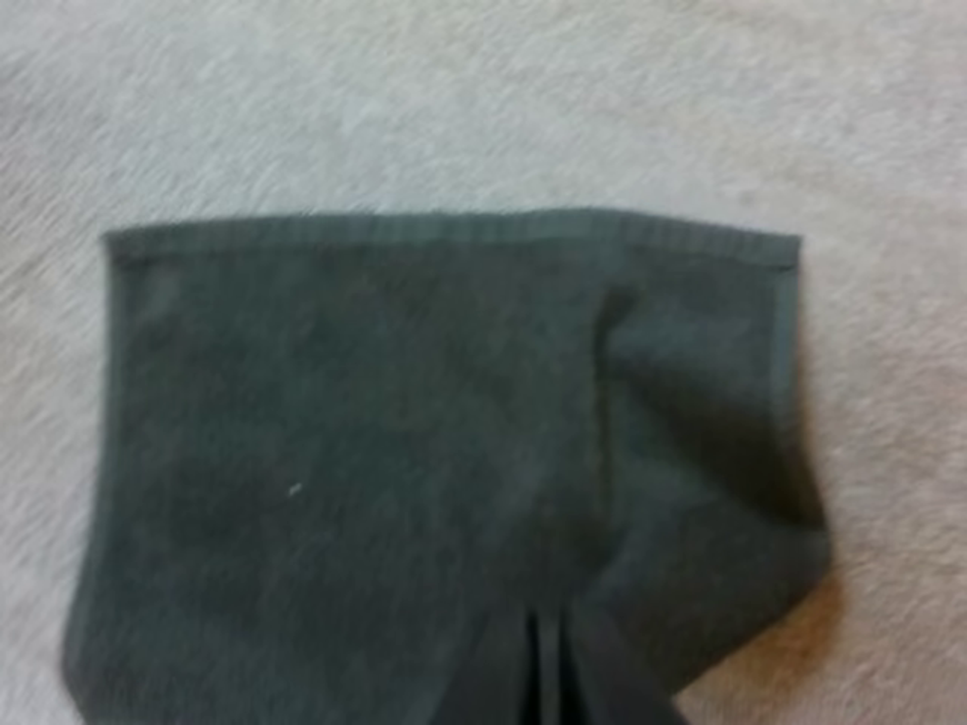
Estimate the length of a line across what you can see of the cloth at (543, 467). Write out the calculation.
Physical size ≈ 23.6 cm
Opposite edges: (100, 467), (810, 467)
Apparent size = 810 − 100 = 710 px
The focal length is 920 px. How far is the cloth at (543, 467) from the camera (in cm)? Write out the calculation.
Distance = focal length × physical size / apparent size = 920 × 23.6 / 710 = 30.6 cm
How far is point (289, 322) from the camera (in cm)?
31.0
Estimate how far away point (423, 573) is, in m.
0.299
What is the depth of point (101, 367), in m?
0.318
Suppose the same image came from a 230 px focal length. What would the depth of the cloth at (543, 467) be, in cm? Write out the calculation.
Distance = focal length × physical size / apparent size = 230 × 23.6 / 710 = 7.6 cm
